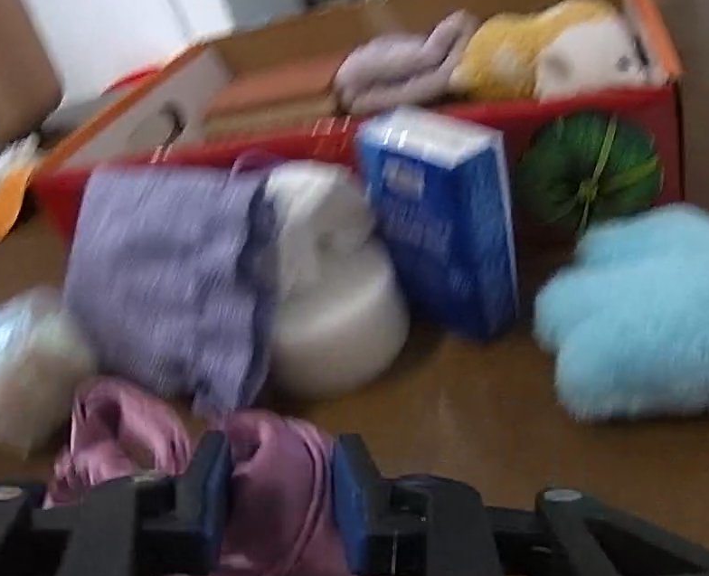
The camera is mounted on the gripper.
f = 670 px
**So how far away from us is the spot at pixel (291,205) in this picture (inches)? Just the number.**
8.8

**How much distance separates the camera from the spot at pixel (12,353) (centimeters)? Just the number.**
22.9

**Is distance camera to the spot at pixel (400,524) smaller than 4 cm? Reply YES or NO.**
NO

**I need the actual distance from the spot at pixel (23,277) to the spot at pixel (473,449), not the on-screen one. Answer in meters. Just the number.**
0.320

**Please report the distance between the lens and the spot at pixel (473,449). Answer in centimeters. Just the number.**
20.0

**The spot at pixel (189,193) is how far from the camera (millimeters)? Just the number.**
237

